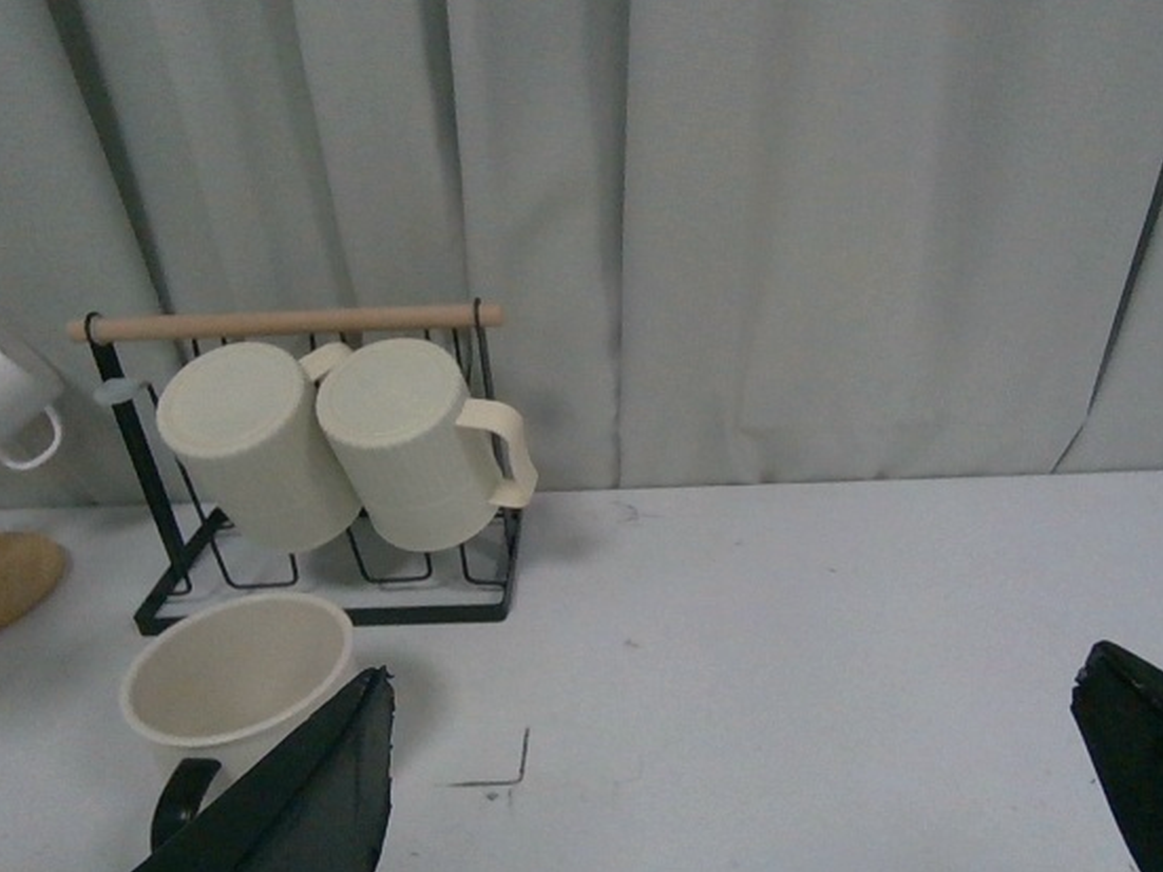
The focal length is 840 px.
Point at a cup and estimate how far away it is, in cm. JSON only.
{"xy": [9, 385], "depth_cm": 49.4}
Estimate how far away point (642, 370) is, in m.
0.570
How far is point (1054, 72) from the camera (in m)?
0.467
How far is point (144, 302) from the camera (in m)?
0.534
